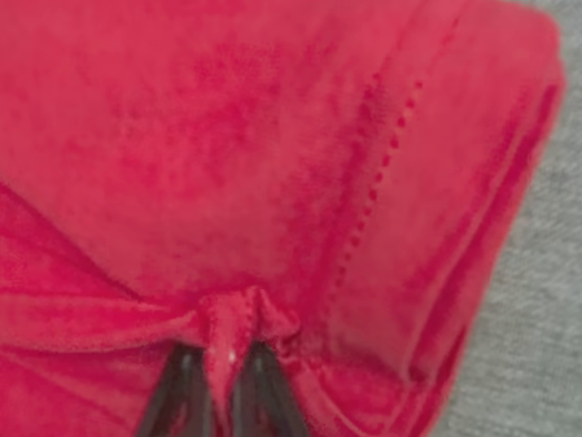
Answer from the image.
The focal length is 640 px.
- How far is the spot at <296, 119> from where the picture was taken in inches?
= 3.6
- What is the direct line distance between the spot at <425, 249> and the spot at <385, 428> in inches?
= 1.1
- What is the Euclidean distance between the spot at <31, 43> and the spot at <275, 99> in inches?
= 1.6
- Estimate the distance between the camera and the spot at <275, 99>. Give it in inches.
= 3.6
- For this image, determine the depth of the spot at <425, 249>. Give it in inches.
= 3.5
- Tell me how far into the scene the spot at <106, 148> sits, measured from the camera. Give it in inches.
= 3.8
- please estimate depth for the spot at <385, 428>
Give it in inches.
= 3.7
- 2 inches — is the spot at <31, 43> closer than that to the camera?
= No.
